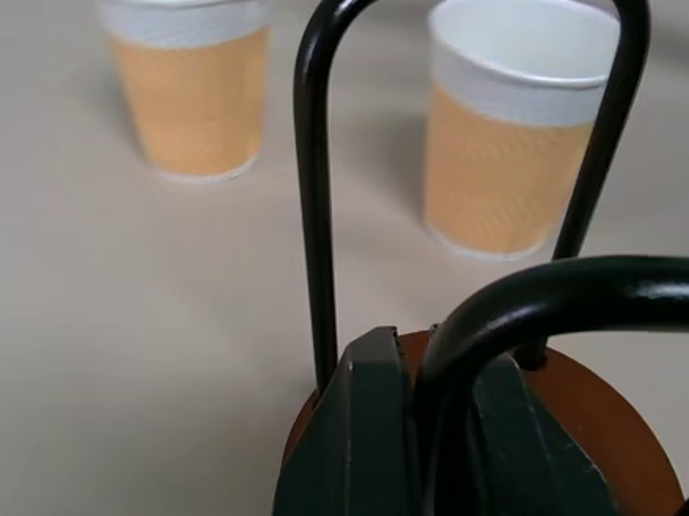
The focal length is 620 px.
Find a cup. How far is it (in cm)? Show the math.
Pixel: (186, 87)
Endpoints: (115, 58), (266, 58)
Size in pixels = 266 − 115 = 151 px
Actual size ≈ 6.2 cm
Distance = focal length × actual size ÷ size in pixels = 620 × 6.2 ÷ 151 = 25.5 cm
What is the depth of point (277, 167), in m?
0.302
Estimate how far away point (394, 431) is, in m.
0.067
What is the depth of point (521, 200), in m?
0.241
